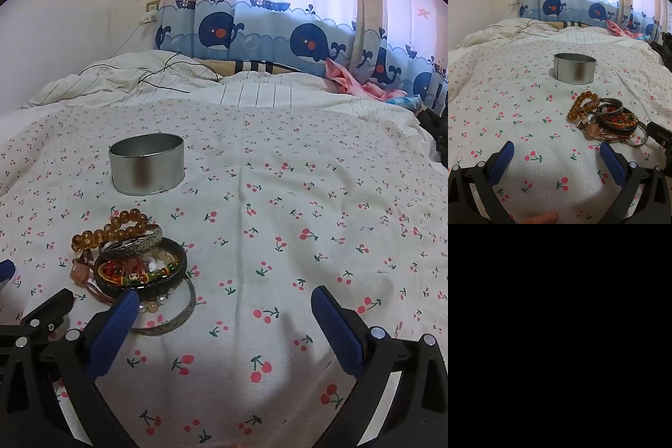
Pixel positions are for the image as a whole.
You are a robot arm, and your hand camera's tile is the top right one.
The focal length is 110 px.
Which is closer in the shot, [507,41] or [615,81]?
[615,81]

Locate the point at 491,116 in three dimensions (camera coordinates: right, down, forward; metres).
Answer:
(-0.118, 0.007, 0.155)

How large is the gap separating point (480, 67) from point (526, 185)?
1.427 ft

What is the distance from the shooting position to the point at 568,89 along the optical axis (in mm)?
207

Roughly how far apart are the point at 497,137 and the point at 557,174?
88 mm

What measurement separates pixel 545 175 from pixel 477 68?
442 millimetres

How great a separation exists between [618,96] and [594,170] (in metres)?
0.17

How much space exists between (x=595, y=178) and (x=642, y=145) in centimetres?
9.2

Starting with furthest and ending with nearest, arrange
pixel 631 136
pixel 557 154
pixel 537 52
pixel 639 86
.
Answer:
pixel 537 52 > pixel 639 86 > pixel 631 136 > pixel 557 154

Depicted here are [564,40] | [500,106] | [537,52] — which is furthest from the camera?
[564,40]

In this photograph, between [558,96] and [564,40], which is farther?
[564,40]

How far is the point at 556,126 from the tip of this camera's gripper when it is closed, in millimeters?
17

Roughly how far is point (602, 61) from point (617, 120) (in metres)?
0.27

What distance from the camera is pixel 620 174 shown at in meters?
0.06

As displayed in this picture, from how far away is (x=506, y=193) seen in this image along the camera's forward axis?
0.07 m

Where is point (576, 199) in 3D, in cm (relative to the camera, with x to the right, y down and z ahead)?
(1.6, 7.9, 7.2)

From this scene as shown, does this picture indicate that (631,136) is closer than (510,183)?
No

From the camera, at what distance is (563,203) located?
0.07 meters

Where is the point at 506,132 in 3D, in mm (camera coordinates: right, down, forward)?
(-70, 27, 124)

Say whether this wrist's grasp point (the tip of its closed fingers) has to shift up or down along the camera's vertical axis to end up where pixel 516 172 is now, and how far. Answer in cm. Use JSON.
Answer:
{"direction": "down", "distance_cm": 2.6}

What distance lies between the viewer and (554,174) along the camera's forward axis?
0.290 ft

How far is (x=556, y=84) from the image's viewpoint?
0.21m

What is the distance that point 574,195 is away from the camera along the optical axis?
0.244 ft

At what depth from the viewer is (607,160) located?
0.09 m

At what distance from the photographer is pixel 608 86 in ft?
0.71

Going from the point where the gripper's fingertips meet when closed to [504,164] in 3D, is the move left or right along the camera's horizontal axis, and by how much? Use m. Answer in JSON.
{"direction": "left", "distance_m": 0.046}

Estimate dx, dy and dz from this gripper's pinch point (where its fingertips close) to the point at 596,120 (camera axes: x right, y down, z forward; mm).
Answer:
(56, -23, 14)
